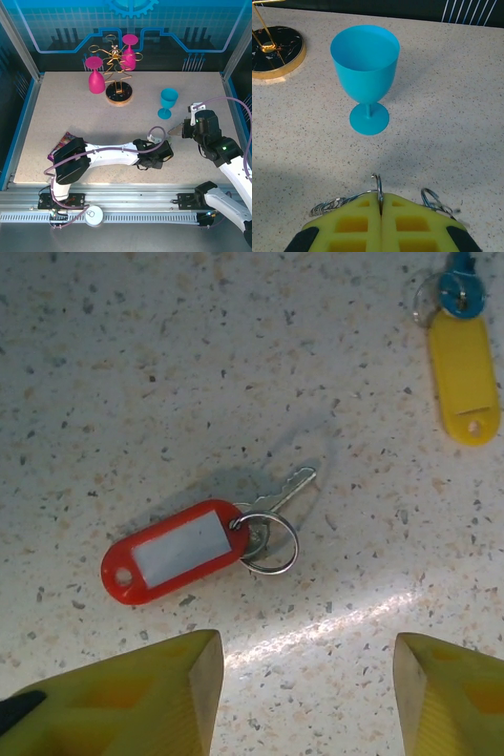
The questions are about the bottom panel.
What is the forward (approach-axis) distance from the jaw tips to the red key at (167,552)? Around 4.2 centimeters to go.
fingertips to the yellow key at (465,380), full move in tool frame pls 5.3 centimeters to the right, 4.7 centimeters up and 7.7 centimeters forward in the gripper frame.
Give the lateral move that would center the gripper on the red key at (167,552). That's 4.6 centimeters to the left.
